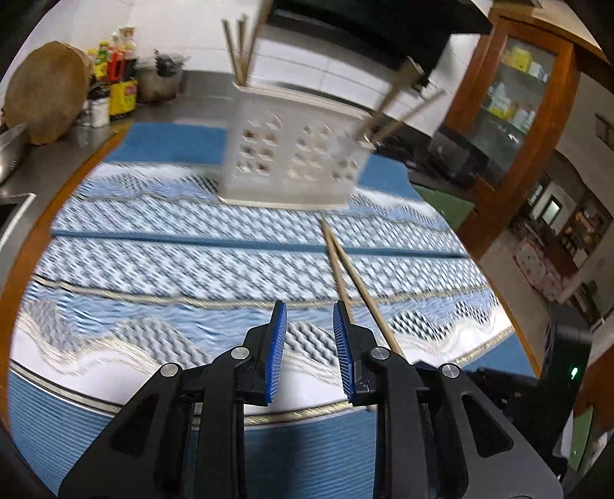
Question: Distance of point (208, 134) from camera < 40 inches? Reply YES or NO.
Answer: YES

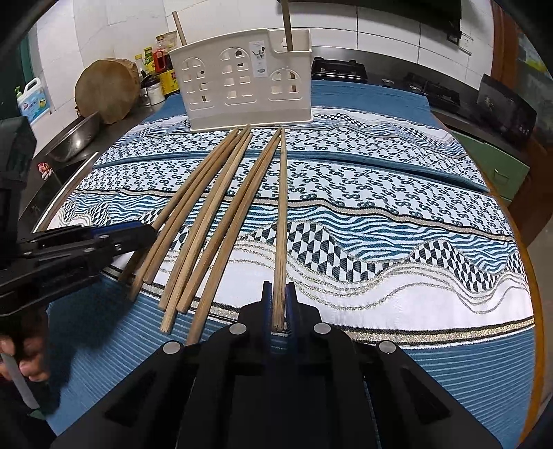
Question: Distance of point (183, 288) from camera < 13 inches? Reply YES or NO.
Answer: YES

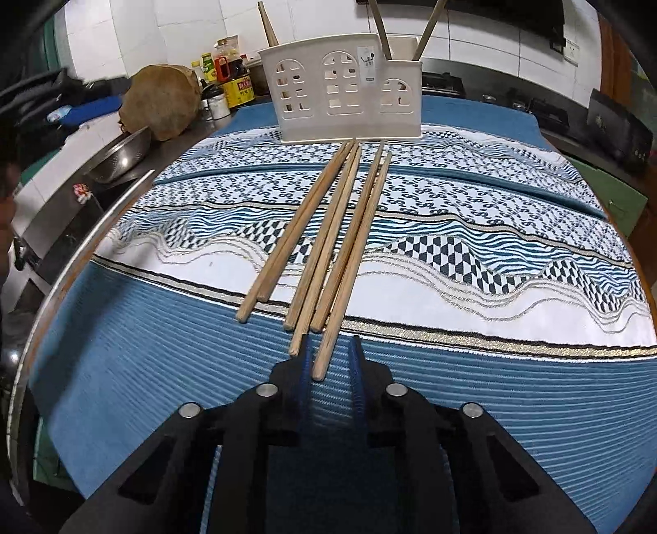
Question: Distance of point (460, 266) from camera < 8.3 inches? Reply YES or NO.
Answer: YES

